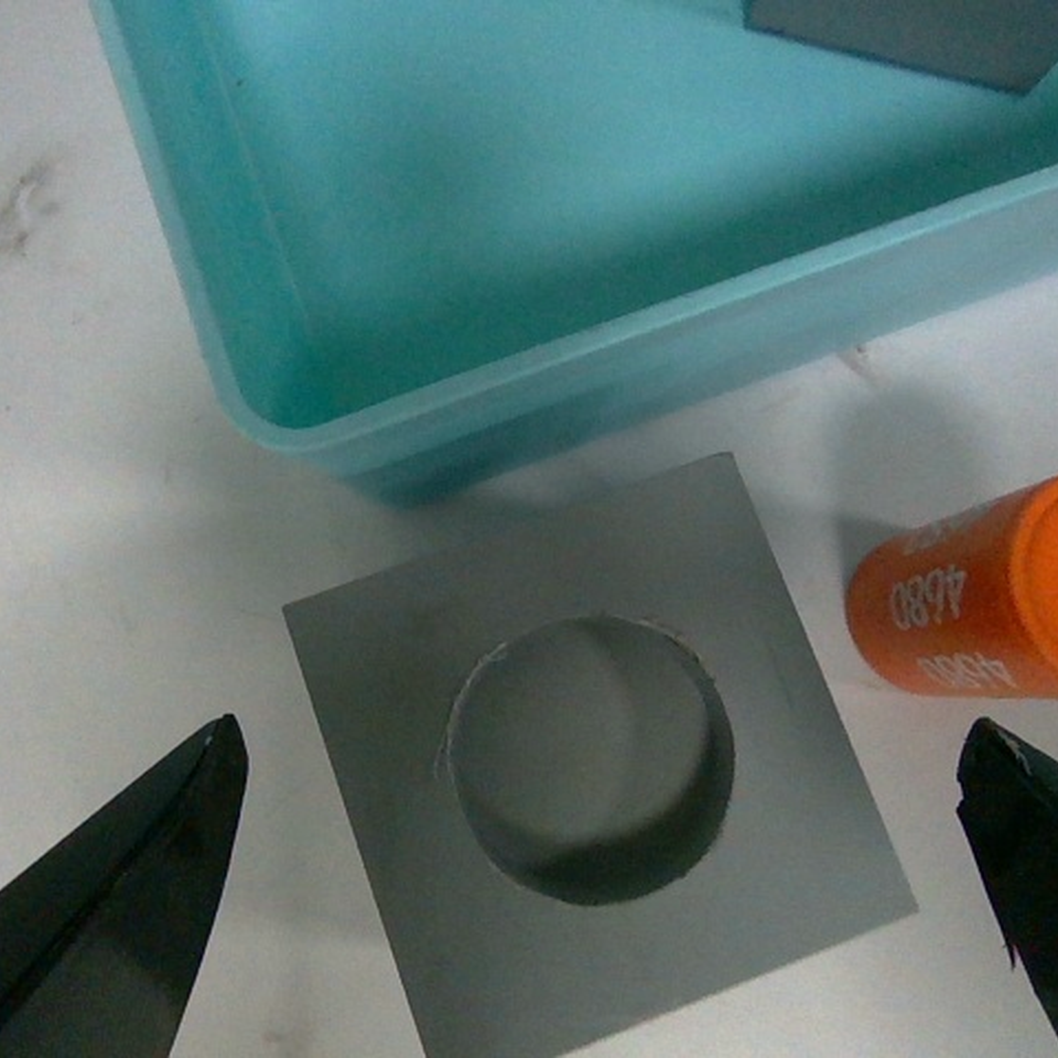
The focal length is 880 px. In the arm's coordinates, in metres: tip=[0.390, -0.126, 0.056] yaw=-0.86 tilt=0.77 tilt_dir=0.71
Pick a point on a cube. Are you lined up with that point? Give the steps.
Cube: pixel (594, 763)
Spot straight below the gripper: (545, 743)
Error right in the picture ≈ 0.009 m
Error up in the picture ≈ -0.003 m
Picture right, in the arm's axes = (cos(yaw), sin(yaw)) = (cos(-0.86), sin(-0.86)) = (0.652, -0.758)
Picture up, in the arm's axes = (-sin(yaw), cos(yaw)) = (0.758, 0.652)
Move = error right × picture right + error up × picture up = 0.009 × (0.652, -0.758) + (-0.003) × (0.758, 0.652) = (0.004, -0.009) m
New position = tip + move = (0.390, -0.126) + (0.004, -0.009) = (0.394, -0.135) m
Distance to move = √(0.004² + (-0.009)²) = 0.010 m
Lined up (within 0.02 m)? 0.010 < 0.02, so yes
